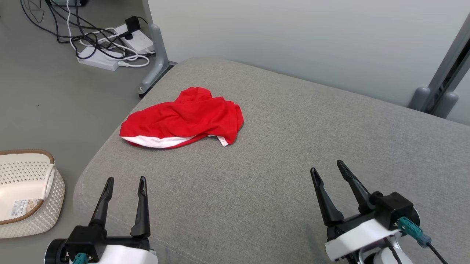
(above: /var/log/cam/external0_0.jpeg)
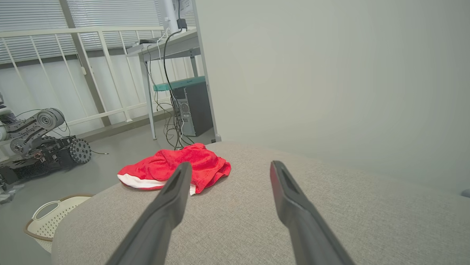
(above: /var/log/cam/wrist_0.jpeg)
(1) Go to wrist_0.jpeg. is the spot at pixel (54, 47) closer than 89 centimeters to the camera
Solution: No.
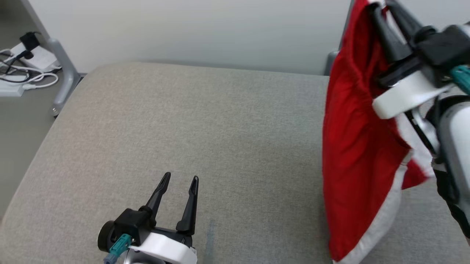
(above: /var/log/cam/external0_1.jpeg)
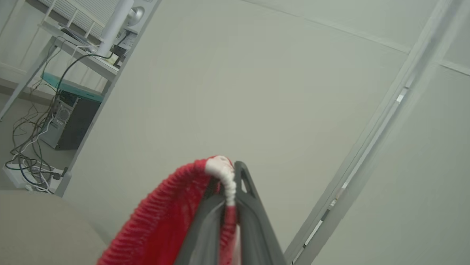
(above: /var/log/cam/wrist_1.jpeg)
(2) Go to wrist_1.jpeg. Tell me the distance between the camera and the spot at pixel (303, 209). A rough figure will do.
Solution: 55 centimeters.
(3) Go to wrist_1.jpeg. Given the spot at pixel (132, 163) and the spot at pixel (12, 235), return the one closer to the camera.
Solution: The spot at pixel (12, 235).
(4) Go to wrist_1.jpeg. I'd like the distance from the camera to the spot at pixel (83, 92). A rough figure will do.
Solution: 131 centimeters.
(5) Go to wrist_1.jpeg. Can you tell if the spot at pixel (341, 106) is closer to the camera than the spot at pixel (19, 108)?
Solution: Yes.
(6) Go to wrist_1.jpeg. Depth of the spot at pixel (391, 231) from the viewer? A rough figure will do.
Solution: 48 centimeters.
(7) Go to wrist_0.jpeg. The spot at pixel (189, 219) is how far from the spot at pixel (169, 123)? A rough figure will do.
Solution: 236 centimeters.
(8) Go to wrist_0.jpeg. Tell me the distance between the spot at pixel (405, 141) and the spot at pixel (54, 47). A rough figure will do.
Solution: 273 centimeters.
